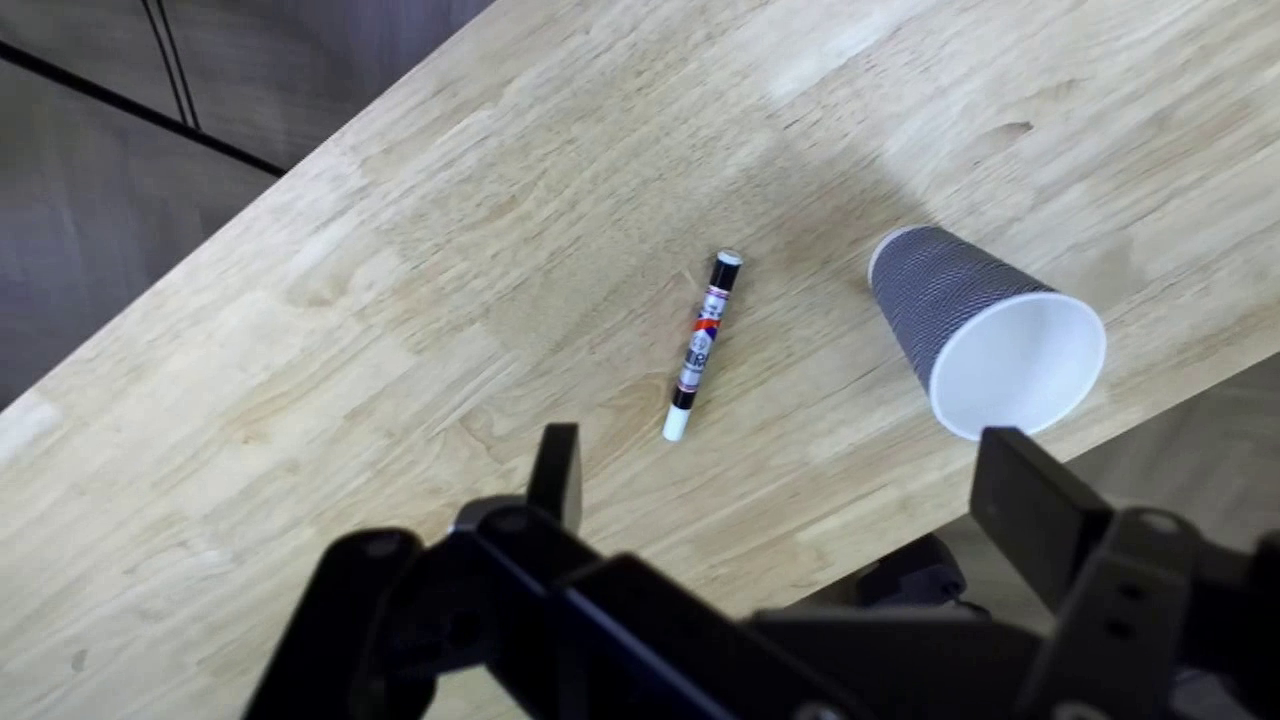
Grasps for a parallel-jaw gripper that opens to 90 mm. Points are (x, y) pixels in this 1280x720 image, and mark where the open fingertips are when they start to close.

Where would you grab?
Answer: [[1011, 410], [1027, 263]]

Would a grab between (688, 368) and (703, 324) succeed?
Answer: No

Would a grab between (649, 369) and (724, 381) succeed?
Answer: Yes

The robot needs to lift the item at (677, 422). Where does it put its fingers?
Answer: [[671, 342], [719, 351]]

